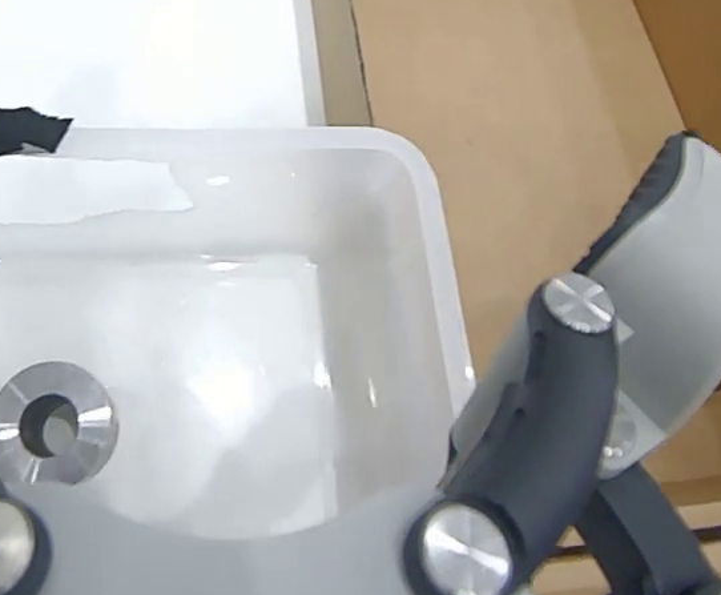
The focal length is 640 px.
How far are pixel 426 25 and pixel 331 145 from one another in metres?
0.175

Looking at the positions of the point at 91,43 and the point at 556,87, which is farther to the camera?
the point at 556,87

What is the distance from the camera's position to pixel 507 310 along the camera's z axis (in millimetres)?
308

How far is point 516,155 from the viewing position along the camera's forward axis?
329mm

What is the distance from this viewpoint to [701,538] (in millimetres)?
239

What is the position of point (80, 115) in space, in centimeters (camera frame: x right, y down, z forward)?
(-13.3, -8.1, 27.6)

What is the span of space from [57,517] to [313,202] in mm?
185

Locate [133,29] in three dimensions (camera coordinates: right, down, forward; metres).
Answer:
(-0.116, -0.132, 0.293)

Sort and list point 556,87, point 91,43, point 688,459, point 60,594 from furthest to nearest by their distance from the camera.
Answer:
point 556,87 → point 688,459 → point 91,43 → point 60,594

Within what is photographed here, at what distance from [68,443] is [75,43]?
7.47 inches

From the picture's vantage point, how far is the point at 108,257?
0.263 metres

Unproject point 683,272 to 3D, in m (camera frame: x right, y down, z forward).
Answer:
(0.044, -0.004, 0.095)

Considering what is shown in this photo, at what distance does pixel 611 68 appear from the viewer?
1.177 ft

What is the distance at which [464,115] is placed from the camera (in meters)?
0.327

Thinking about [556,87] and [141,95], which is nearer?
[141,95]

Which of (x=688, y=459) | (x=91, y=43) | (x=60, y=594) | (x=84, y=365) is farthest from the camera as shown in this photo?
(x=688, y=459)

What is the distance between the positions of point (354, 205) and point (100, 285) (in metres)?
0.114

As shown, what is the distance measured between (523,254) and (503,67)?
105mm

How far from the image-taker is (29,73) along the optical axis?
10.75 inches

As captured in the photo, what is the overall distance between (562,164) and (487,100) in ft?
0.161

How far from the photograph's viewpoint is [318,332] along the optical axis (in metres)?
0.283

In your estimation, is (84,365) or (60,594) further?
(84,365)

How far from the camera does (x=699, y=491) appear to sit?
272 millimetres
